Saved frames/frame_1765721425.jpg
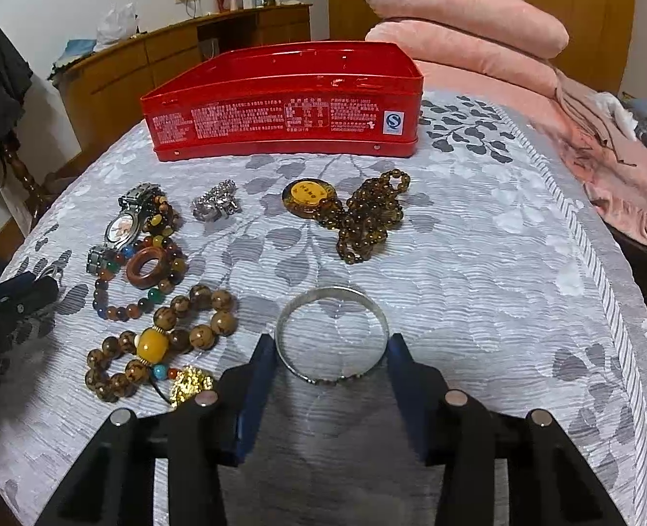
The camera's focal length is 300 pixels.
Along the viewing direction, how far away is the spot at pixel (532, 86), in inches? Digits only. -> 23.9
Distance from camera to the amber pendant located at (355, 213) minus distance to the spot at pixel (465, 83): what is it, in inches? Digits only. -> -17.5
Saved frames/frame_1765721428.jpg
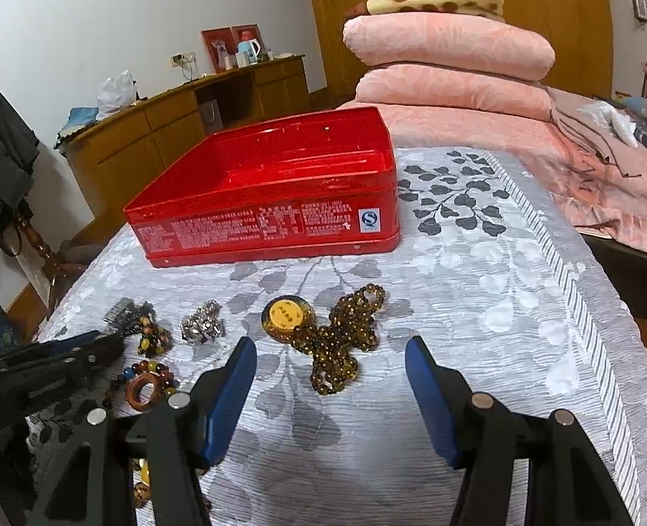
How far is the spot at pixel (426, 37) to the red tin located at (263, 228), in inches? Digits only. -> 31.4
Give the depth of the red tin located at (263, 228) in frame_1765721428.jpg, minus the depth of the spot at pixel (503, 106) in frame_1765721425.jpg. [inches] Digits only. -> -4.4
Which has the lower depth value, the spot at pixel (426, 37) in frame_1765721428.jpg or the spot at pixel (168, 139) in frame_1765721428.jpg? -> spot at pixel (426, 37) in frame_1765721428.jpg
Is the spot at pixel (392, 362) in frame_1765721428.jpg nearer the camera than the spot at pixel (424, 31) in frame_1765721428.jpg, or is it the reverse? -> spot at pixel (392, 362) in frame_1765721428.jpg
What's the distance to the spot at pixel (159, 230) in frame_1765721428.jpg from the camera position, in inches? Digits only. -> 9.3
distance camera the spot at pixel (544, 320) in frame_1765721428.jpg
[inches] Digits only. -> 6.0
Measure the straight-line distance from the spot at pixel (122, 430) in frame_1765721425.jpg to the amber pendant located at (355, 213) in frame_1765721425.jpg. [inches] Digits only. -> 6.0
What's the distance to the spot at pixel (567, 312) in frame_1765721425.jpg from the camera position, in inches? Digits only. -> 4.9
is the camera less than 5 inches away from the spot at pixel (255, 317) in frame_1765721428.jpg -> no
